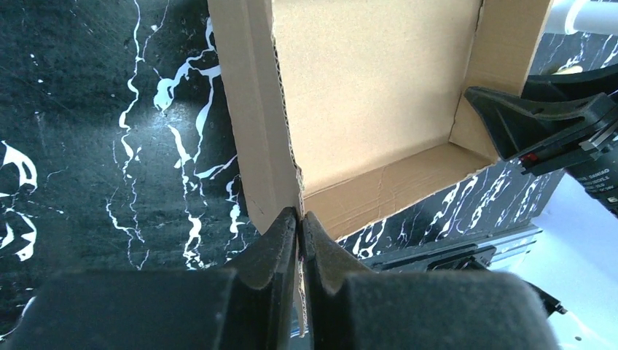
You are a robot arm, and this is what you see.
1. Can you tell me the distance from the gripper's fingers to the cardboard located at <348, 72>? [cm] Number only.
15.2
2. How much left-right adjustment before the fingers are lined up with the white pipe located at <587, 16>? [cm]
26.3 right
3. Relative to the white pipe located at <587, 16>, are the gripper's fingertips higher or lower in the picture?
lower
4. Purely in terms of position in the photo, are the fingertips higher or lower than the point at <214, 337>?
higher
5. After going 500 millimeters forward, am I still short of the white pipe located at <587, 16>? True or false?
false
